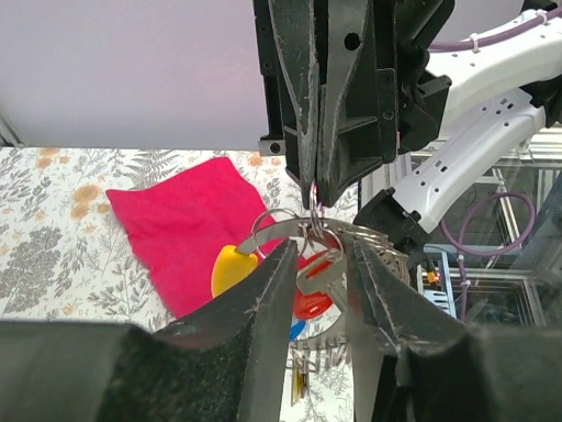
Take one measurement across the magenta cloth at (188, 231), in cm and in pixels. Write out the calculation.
True span ≈ 20.5 cm
Edge pixels: (138, 257), (259, 196)
Span in pixels = √((259 − 138)² + (257 − 196)²) = 136 px
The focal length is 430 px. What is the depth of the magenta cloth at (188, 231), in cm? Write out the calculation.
Distance from the camera = focal length × true span / span in pixels = 430 × 20.5 / 136 = 64.8 cm
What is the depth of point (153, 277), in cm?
61.2
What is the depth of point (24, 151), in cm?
82.9
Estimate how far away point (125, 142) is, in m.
0.878
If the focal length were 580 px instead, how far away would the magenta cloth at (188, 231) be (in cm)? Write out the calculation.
Distance from the camera = focal length × true span / span in pixels = 580 × 20.5 / 136 = 87.4 cm
